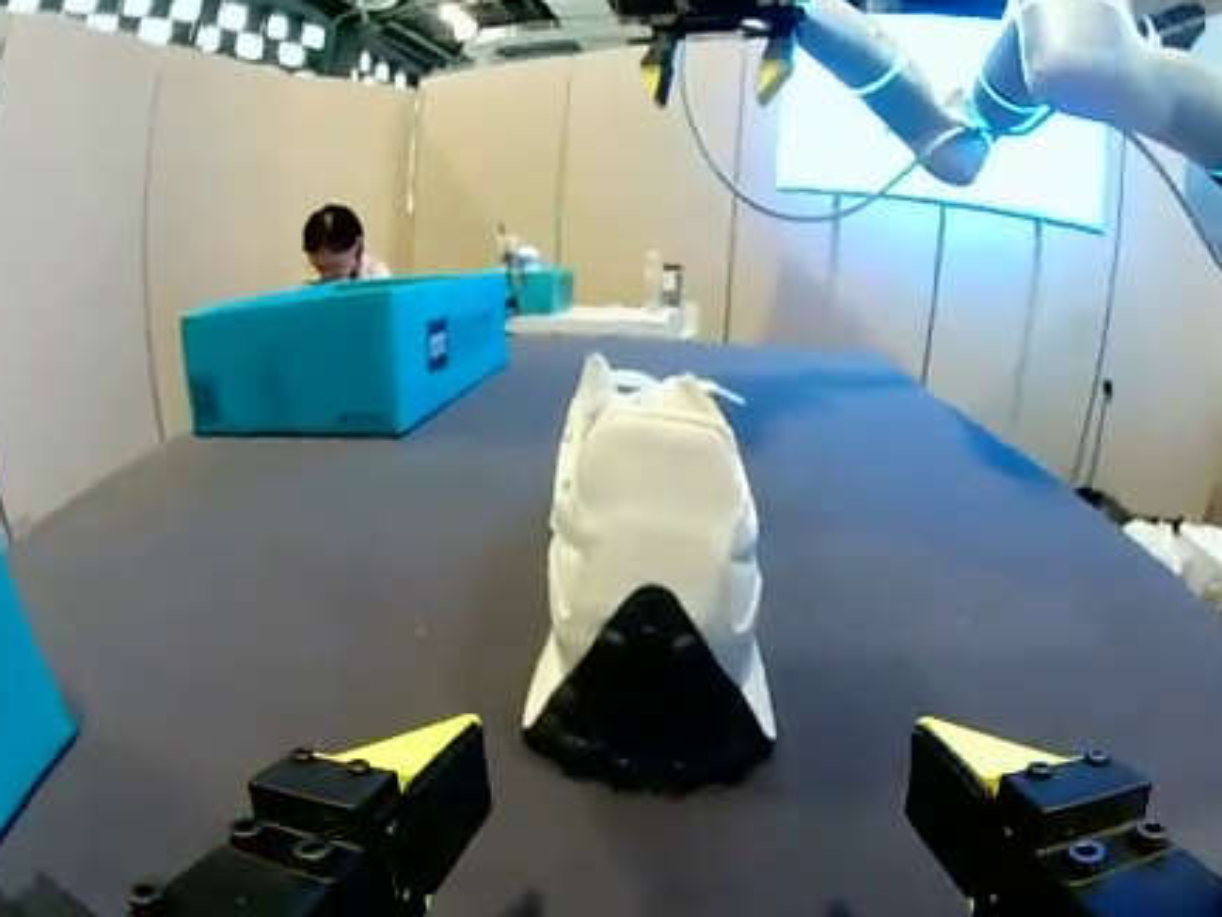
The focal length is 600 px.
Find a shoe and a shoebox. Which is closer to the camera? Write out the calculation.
Shoe: pixel (647, 698), depth ~ 17.4 cm
Shoebox: pixel (354, 359), depth ~ 48.0 cm
Compare the depths: 17.4 < 48.0
Closer to the camera: shoe
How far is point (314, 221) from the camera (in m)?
1.344
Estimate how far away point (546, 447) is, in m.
0.510
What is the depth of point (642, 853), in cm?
16.3
